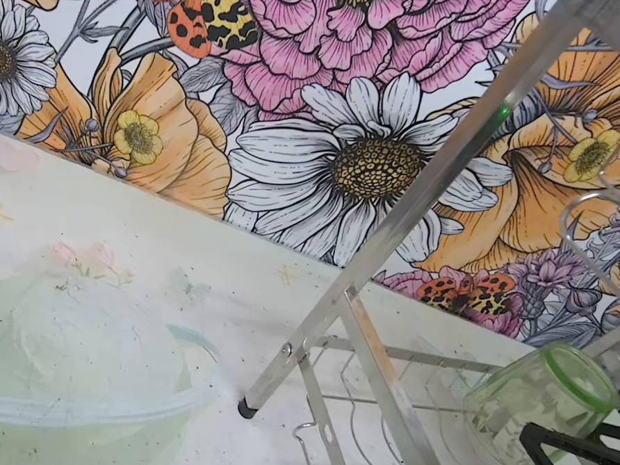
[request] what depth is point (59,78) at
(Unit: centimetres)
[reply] 47.9 cm
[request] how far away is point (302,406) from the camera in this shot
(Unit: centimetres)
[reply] 43.6 cm
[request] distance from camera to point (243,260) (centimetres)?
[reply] 54.8 cm
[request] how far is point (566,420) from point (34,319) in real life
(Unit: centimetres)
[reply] 45.3 cm
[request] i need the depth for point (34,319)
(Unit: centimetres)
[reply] 32.9 cm
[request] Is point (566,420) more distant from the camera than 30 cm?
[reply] yes
